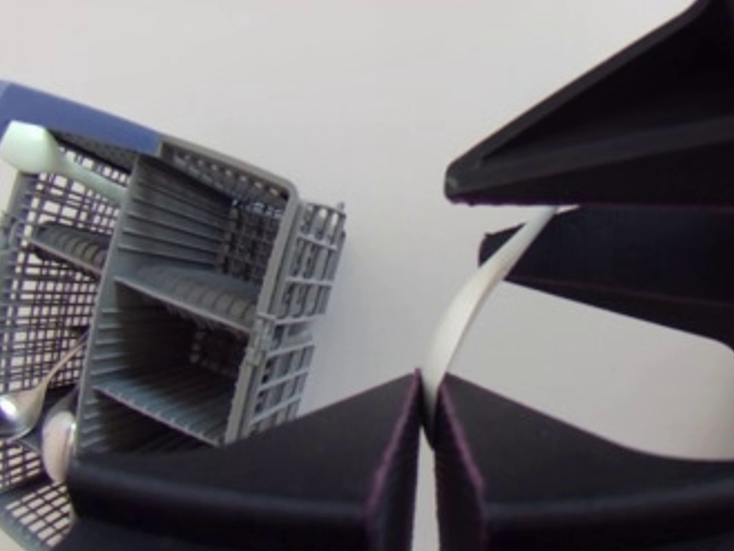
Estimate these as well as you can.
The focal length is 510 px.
Q: Find which of the spot at pixel (242, 23) and the spoon at (14, 416) lies farther from the camera.
A: It would be the spot at pixel (242, 23).
Q: I'm wondering how far the spot at pixel (284, 12) is from the spoon at (14, 416).
A: Around 29.9 cm.
Q: Depth reading at the spot at pixel (284, 12)?
A: Around 31.2 cm.
Q: Now find how far the spot at pixel (242, 23) is from the spot at pixel (373, 282).
A: I'd say 20.3 cm.
Q: Hey, which is nearer the camera, the spot at pixel (565, 259) or the spot at pixel (636, 68)?
A: The spot at pixel (636, 68) is in front.
Q: Quick sanity check: the spot at pixel (373, 282) more than 60 cm out from the camera?
A: No
Q: The spot at pixel (224, 121) — depth?
A: I'd estimate 31.4 cm.
